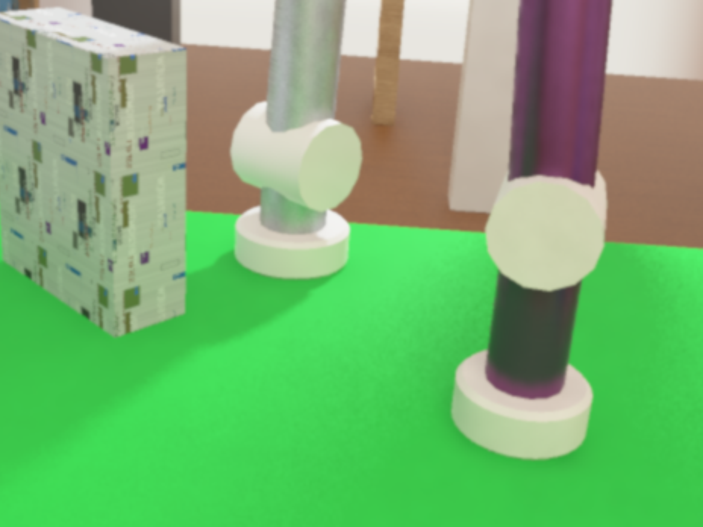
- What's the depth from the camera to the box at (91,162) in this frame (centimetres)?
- Around 69.2 cm
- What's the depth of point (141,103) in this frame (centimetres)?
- Around 67.6 cm
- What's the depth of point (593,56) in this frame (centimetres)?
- Around 54.1 cm
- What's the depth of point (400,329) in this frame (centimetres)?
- Around 77.4 cm
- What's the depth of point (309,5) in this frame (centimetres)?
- Around 76.8 cm
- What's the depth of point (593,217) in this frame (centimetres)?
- Around 55.7 cm
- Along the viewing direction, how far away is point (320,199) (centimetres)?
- Around 82.2 cm
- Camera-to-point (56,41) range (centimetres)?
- Around 68.6 cm
